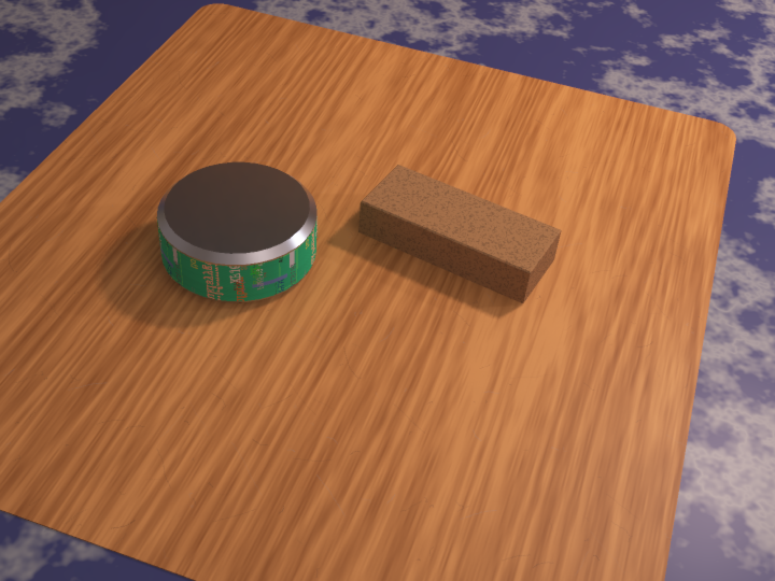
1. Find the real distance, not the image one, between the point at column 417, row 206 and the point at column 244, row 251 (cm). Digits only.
10.7
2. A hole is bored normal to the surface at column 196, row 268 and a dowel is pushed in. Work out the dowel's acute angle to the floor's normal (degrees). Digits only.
90
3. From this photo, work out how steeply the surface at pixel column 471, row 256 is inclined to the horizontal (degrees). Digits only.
90
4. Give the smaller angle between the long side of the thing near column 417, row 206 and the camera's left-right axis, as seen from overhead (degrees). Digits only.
30
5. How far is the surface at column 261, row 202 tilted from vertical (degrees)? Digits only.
90
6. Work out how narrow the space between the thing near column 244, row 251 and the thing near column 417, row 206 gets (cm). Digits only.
2.7
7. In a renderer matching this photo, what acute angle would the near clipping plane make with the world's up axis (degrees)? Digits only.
44
